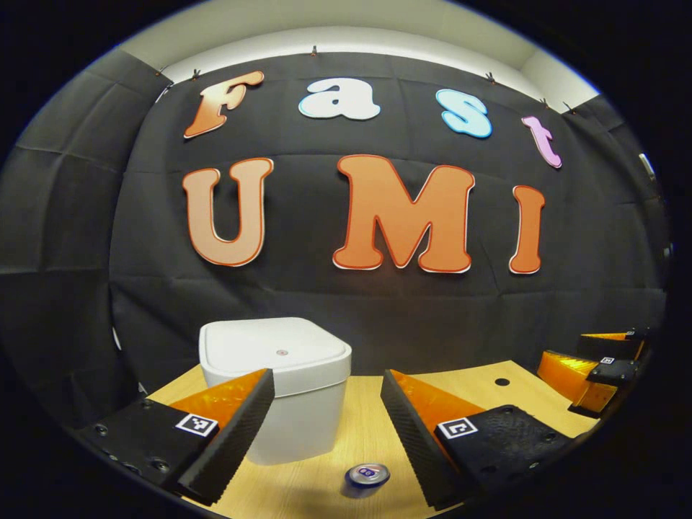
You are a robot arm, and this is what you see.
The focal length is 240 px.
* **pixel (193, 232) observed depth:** 22 in
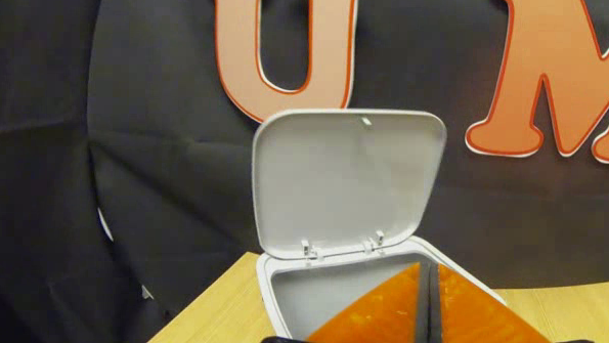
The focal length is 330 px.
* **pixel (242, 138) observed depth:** 24 in
